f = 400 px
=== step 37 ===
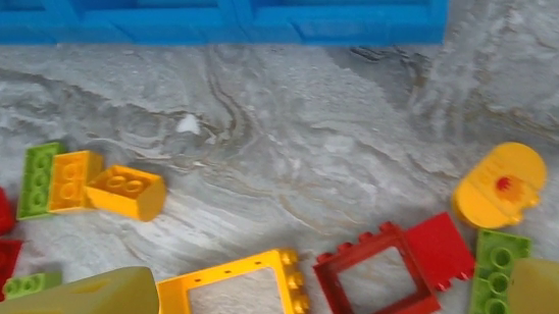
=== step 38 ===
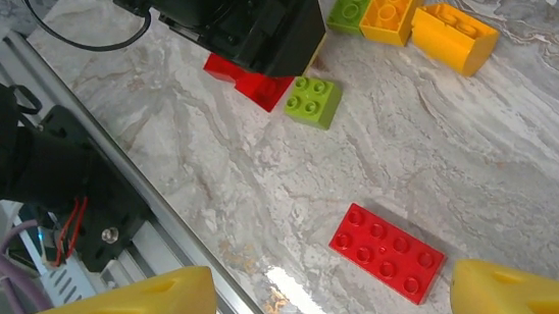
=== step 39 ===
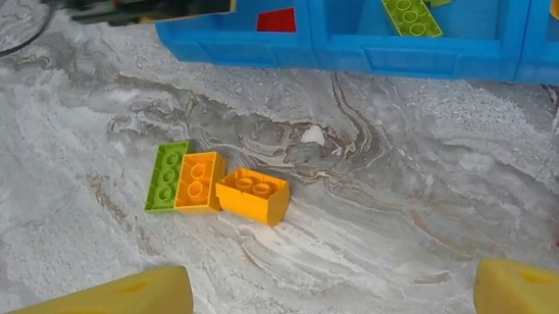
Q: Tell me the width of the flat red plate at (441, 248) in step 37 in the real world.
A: 3.2 centimeters wide.
